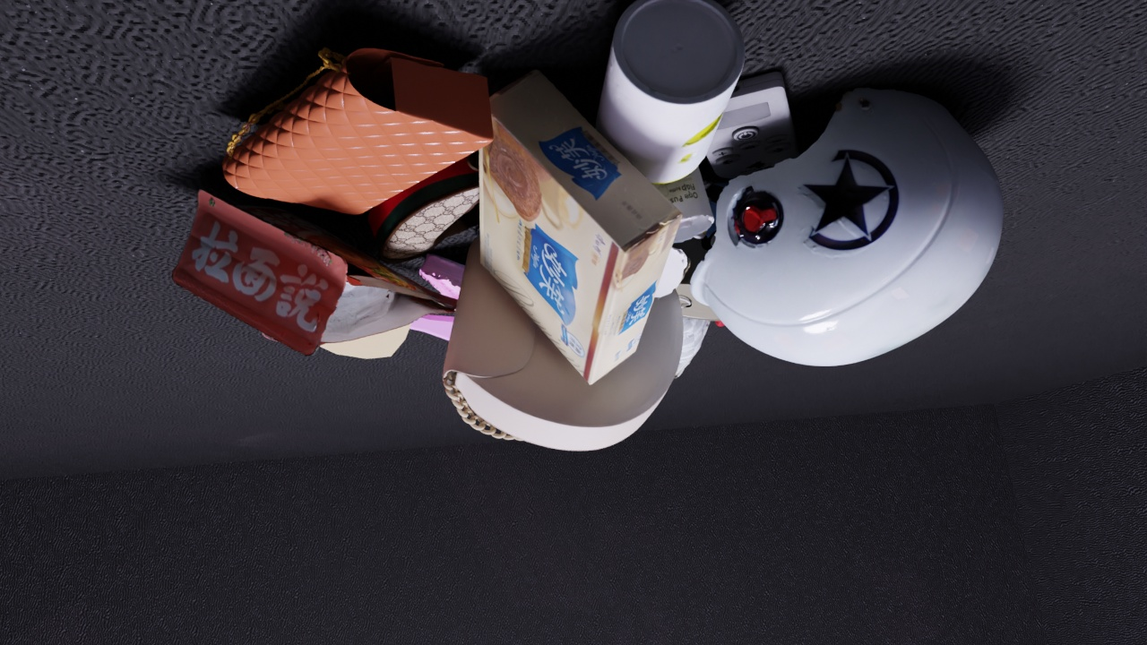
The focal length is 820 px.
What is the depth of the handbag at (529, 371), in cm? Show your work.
Edge pixels: (453, 322), (675, 379)
Actual size: about 21.0 cm
Size in the image = sqrt((675 - 453)^2 + (379 - 322)^2) = 229 px
Distance = focal length * actual size / size in the image = 820 * 21.0 / 229 = 75.2 cm
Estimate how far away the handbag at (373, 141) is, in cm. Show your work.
Edge pixels: (224, 175), (486, 80)
Actual size: about 19.0 cm
Size in the image = sqrt((486 - 224)^2 + (175 - 80)^2) = 279 px
Distance = focal length * actual size / size in the image = 820 * 19.0 / 279 = 55.8 cm
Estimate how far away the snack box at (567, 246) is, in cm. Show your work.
Edge pixels: (536, 71), (593, 382)
Actual size: about 24.1 cm
Size in the image = sqrt((593 - 536)^2 + (382 - 71)^2) = 316 px
Distance = focal length * actual size / size in the image = 820 * 24.1 / 316 = 62.5 cm
